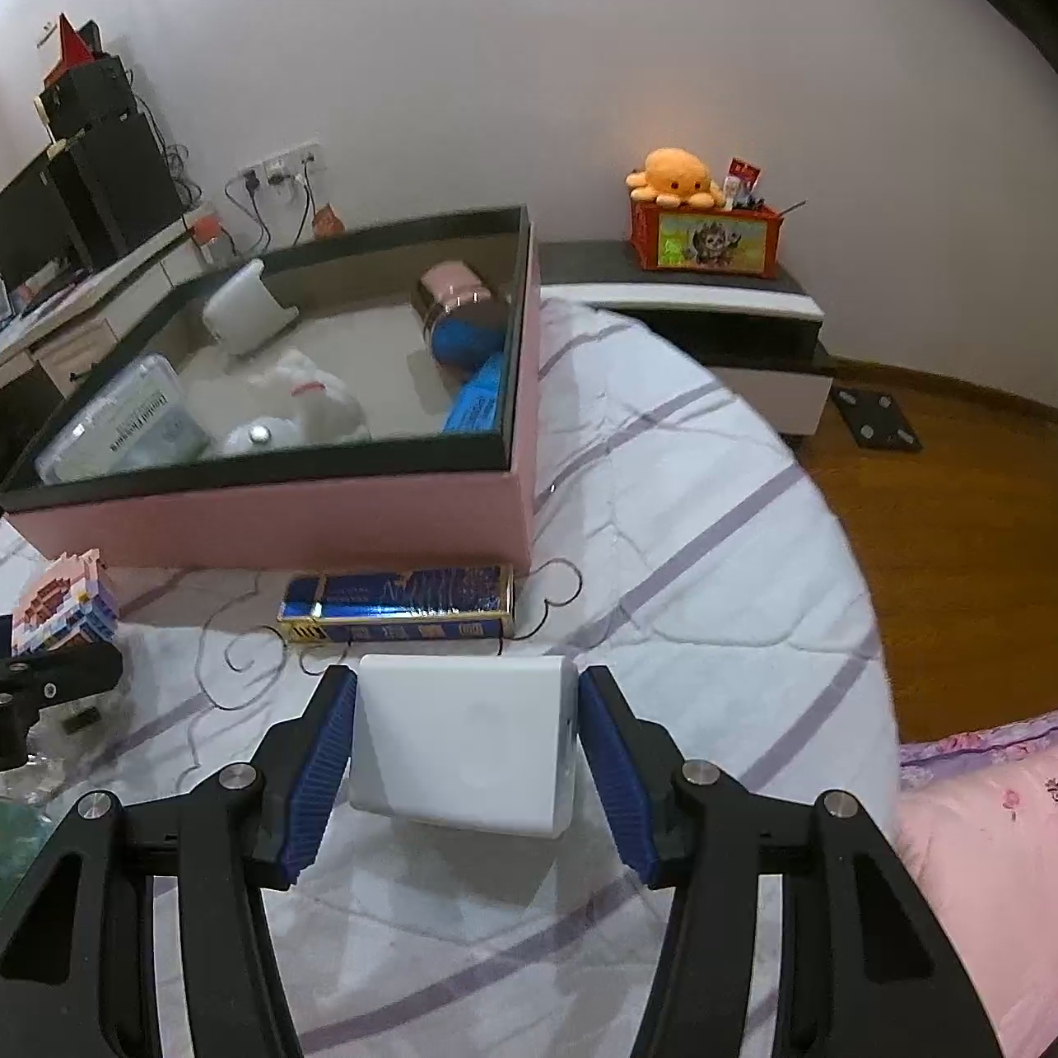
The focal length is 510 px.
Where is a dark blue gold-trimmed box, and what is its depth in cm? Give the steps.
Position in the image: (434, 603)
Opposite edges: (393, 572), (396, 640)
Size in pixels = sqrt((396 - 393)^2 + (640 - 572)^2) = 68 px
Actual size ≈ 2.2 cm
Depth = focal length * actual size / size in pixels = 510 * 2.2 / 68 = 16.5 cm
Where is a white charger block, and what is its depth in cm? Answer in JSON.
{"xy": [457, 740], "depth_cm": 9.7}
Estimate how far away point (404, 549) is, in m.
0.17
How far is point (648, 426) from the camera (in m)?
0.20
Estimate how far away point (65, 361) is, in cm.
86.0
